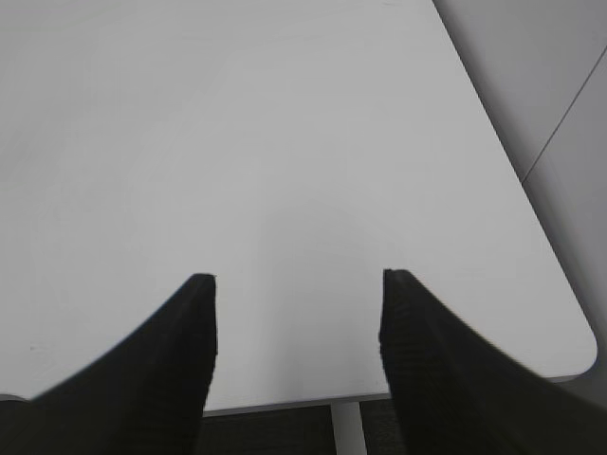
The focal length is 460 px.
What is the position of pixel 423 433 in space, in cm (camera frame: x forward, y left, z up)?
(9.0, -2.3, -4.3)

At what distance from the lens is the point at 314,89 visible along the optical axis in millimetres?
553

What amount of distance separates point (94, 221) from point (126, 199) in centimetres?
3.5

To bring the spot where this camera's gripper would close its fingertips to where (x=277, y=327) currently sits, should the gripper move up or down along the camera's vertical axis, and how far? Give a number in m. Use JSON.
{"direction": "down", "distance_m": 0.069}

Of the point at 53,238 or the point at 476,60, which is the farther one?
the point at 476,60

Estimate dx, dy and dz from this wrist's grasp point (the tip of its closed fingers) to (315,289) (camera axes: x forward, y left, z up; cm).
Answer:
(27.4, -0.9, -4.2)

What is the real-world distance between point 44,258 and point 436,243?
345 millimetres

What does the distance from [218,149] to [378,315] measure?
238 mm

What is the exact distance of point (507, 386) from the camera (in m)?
0.071

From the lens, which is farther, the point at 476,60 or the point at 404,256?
the point at 476,60

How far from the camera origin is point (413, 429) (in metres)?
0.097

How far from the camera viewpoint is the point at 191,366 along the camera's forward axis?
0.315 ft

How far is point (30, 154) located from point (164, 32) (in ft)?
0.789

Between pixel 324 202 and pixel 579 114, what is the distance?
0.239m

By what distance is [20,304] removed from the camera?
37.7 centimetres

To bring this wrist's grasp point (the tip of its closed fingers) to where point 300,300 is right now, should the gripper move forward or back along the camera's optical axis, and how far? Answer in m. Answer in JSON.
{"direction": "forward", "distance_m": 0.268}

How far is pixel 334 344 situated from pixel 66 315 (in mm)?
214

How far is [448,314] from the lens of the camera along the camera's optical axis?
0.095 m

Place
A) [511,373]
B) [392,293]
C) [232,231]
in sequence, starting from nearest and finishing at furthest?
1. [511,373]
2. [392,293]
3. [232,231]

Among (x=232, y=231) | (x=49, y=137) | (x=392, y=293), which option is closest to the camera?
(x=392, y=293)

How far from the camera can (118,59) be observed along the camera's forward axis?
0.572m

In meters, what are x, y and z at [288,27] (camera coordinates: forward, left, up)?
(0.629, 0.023, 0.247)

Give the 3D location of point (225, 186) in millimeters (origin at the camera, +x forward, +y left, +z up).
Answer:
(459, 79, 24)

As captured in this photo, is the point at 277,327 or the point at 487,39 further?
the point at 487,39

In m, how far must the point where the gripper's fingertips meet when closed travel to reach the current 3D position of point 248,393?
0.251

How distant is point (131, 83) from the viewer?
54.6cm

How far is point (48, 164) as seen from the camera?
46.7 centimetres
